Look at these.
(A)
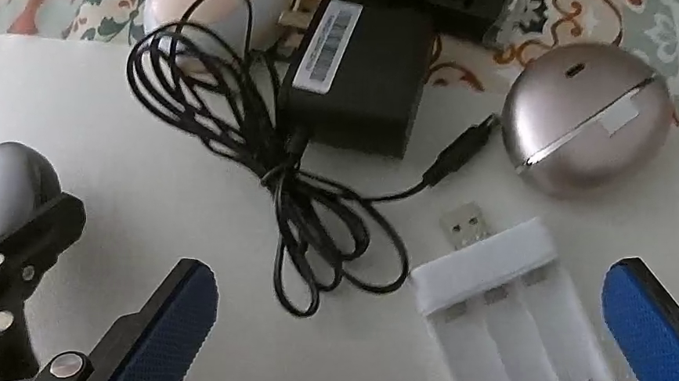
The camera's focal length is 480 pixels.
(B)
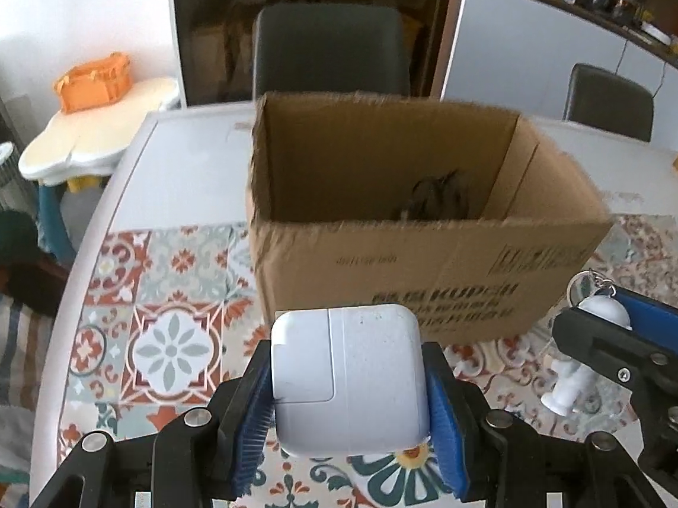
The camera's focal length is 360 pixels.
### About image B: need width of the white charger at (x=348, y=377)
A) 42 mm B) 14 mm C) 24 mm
A

